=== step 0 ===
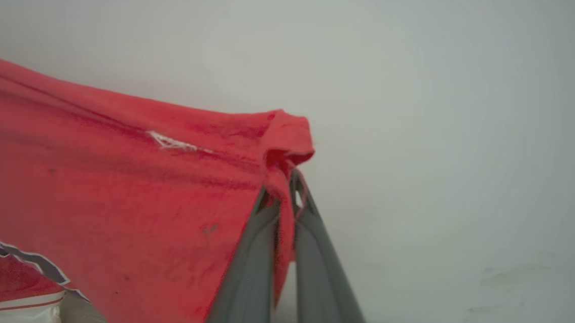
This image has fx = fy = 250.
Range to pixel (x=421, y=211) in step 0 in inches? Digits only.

11.6

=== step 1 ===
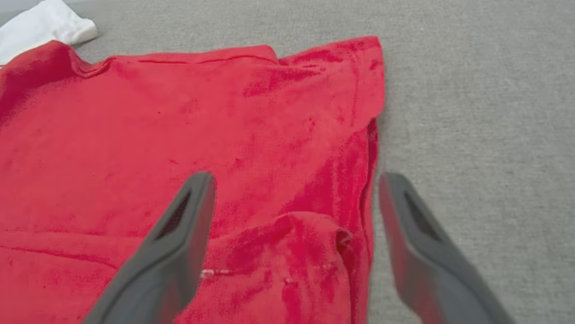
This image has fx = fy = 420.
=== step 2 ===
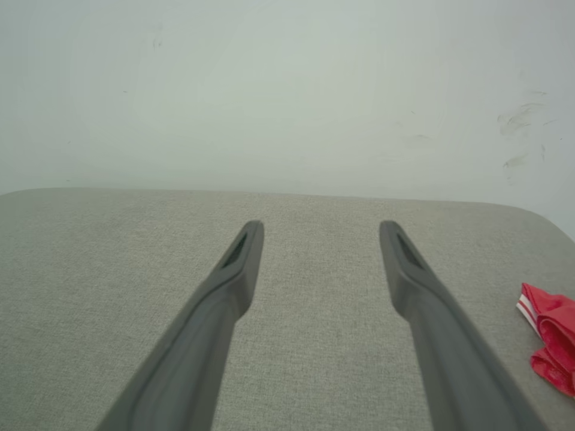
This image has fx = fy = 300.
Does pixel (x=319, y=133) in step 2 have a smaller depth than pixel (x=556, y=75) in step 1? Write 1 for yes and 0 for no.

0

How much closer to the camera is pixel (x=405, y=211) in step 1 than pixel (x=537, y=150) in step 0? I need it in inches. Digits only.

6.1

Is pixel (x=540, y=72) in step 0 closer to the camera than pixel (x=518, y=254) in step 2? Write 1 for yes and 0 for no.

1

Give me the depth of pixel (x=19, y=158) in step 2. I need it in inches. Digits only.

33.3

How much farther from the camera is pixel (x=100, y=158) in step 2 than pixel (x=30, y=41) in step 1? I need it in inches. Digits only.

17.0

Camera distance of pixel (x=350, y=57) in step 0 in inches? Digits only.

8.6

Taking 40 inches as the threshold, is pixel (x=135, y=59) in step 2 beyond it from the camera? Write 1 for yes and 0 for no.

0

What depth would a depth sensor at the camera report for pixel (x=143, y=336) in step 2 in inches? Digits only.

11.7

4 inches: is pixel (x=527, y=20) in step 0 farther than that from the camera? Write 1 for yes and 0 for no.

1

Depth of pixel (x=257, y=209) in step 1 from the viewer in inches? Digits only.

7.9

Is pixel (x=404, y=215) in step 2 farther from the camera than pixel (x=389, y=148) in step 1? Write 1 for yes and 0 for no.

1

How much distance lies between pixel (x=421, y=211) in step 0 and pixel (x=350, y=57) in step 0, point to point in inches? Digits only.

7.8

